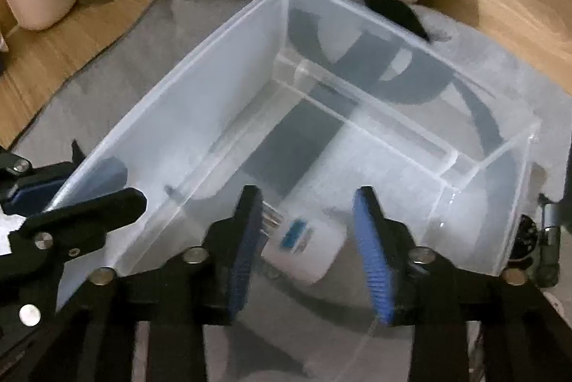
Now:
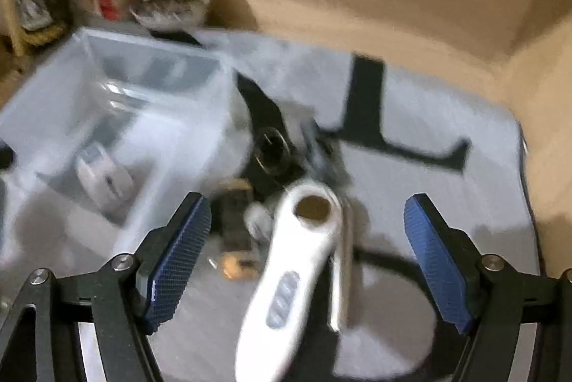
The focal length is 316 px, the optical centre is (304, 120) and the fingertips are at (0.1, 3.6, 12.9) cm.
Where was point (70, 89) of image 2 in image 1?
[243, 56]
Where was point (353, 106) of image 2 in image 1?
[571, 176]
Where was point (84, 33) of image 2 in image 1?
out of view
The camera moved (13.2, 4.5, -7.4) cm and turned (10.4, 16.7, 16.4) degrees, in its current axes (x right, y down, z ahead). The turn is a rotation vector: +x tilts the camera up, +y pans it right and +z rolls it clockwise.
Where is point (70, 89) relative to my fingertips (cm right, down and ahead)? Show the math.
Same point in image 1: (243, 56)
Lens distortion: too large to triangulate
Depth ≈ 23.7 cm
Right of the camera ≈ -22.1 cm
Down from the camera ≈ -2.9 cm
From the fingertips = (right, down, depth) - fingertips = (-22.1, -2.9, 23.7) - (0.1, 3.6, 12.9) = (-22.2, -6.5, 10.8) cm
Between the fingers? no
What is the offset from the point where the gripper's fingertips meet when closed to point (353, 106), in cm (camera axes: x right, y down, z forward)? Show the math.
Same point in image 1: (571, 176)
Lens distortion: too large to triangulate
Depth ≈ 33.4 cm
Right of the camera = (x - centre x) * depth / focal length = (353 - 304) * 33.4 / 316 = 5.2 cm
Down from the camera = (y - centre y) * depth / focal length = (106 - 120) * 33.4 / 316 = -1.5 cm
From the fingertips = (right, down, depth) - fingertips = (5.2, -1.5, 33.4) - (0.1, 3.6, 12.9) = (5.1, -5.1, 20.5) cm
Between the fingers? no
